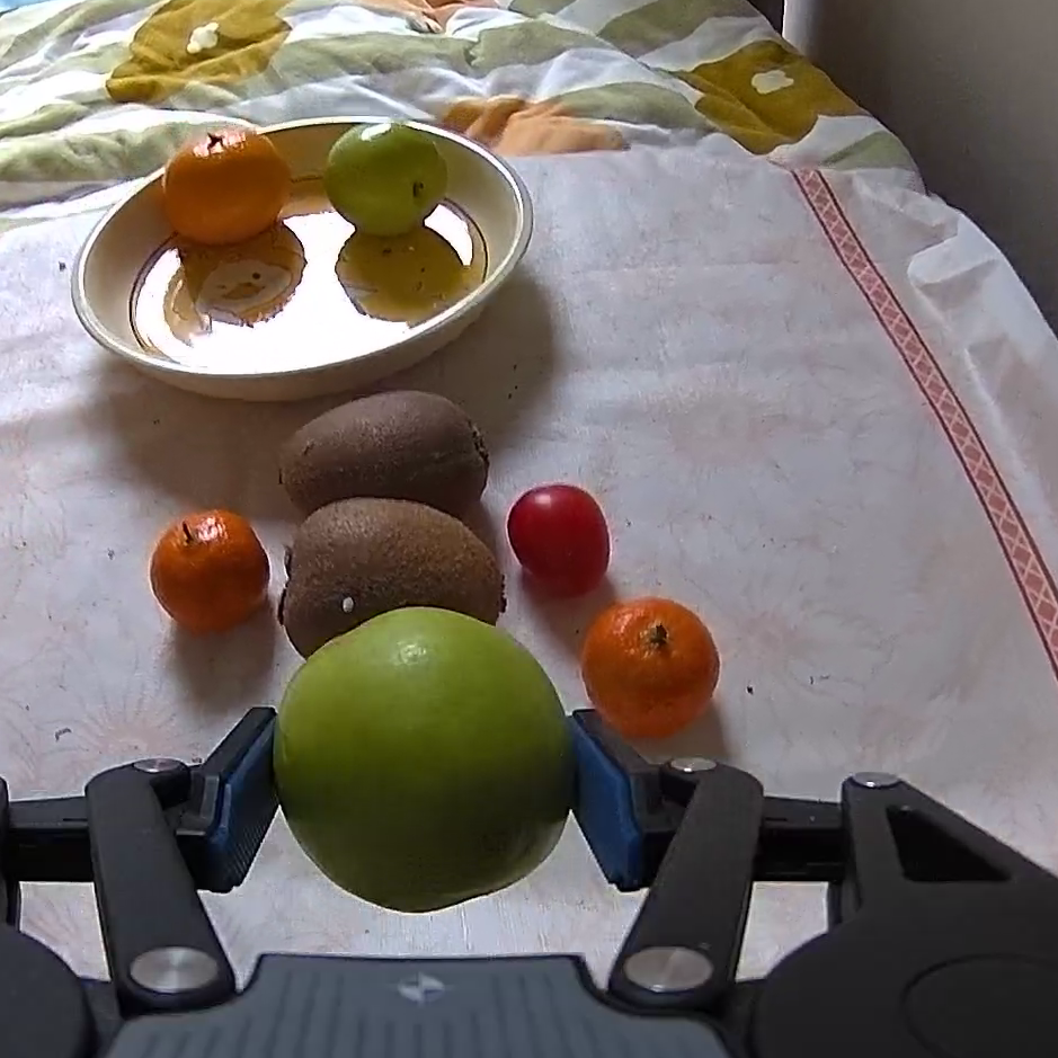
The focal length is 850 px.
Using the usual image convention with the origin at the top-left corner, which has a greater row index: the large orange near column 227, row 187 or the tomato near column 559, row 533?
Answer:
the tomato
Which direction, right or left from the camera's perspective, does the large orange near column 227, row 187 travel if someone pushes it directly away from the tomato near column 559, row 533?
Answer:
left
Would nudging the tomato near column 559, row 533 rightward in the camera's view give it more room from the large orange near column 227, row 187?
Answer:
yes
